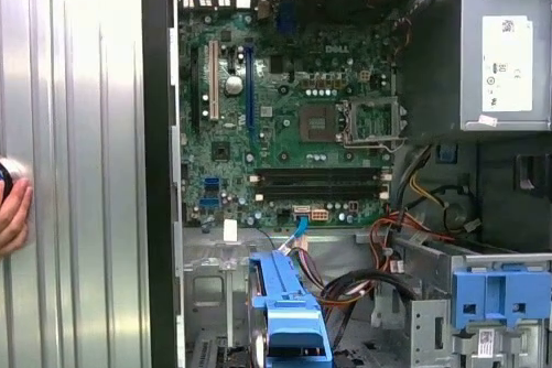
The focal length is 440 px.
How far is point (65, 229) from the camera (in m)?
0.507
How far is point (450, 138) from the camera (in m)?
0.423
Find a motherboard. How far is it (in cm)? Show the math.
Location: (292, 118)
Edge pixels: (290, 13), (290, 225)
Span in the image = 225 - 13 = 212 px
Physical span ≈ 23.3 cm
Distance from the camera = focal length × physical span / span in the image = 440 × 23.3 / 212 = 48.4 cm
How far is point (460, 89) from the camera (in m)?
0.359
